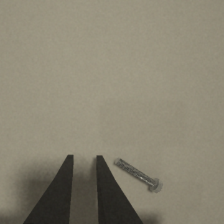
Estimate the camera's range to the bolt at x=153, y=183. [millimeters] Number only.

151

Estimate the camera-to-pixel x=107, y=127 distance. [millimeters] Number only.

144

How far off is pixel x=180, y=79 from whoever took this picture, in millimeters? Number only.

145

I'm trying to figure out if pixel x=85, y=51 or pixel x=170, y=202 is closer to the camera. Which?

pixel x=85, y=51

